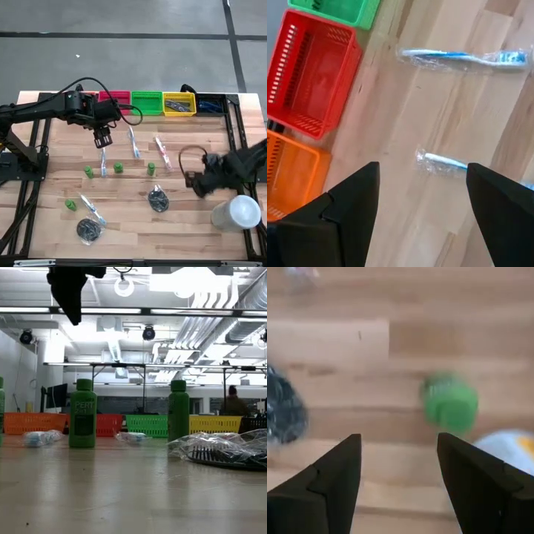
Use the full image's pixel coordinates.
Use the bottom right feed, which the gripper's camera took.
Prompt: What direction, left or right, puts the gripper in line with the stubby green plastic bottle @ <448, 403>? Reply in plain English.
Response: To line up with the stubby green plastic bottle @ <448, 403>, the gripper must shift right.

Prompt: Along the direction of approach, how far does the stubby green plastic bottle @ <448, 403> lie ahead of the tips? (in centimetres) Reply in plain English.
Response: In the gripper's forward direction, the gap from the tips to the stubby green plastic bottle @ <448, 403> measures 4.6 centimetres.

